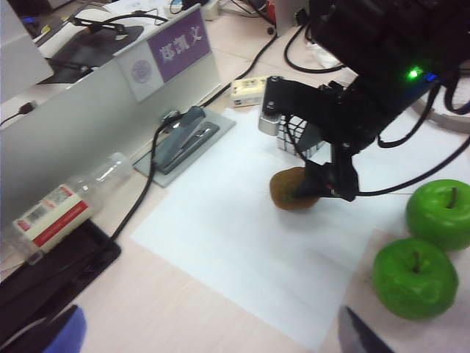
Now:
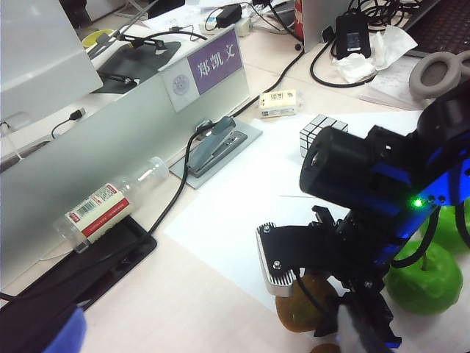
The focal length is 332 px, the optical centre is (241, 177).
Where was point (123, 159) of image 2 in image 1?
[79, 156]
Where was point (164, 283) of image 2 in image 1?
[129, 295]
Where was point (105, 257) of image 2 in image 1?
[61, 269]
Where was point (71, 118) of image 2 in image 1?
[21, 111]
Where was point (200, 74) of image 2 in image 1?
[163, 59]
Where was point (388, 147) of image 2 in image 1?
moved
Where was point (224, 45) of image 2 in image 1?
[189, 28]
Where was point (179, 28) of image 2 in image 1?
[143, 12]
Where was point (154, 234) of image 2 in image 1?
[118, 240]
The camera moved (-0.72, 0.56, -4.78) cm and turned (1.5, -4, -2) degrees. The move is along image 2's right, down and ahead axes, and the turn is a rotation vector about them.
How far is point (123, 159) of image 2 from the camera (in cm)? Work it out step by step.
In image 1: (79, 156)
Lens distortion: small
Corrected for the turn = (79, 156) rotated by (-1.5, 4, 2) degrees = (108, 160)
Disparity in x = 108 − 123 = -15 px
Pixels from centre = 108 − 241 = -133 px
Depth = (focal length × move right − pixels from centre × move ahead) ÷ disparity = (332 × (-0.72) − (-133) × (-4.78)) ÷ (-15) = (-239.04 − 635.74) ÷ (-15) = -874.78 ÷ (-15) = 58.3 cm
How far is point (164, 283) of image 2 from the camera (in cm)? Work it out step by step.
In image 1: (129, 295)
Lens distortion: small
Corrected for the turn = (129, 295) rotated by (-1.5, 4, 2) degrees = (149, 299)
Disparity in y = 299 − 283 = 16 px
Pixels from centre = 299 − 177 = 122 px
Depth = (focal length × move down − pixels from centre × move ahead) ÷ disparity = (332 × 0.56 − 122 × (-4.78)) ÷ 16 = (185.92 − (-583.16)) ÷ 16 = 769.08 ÷ 16 = 48.1 cm
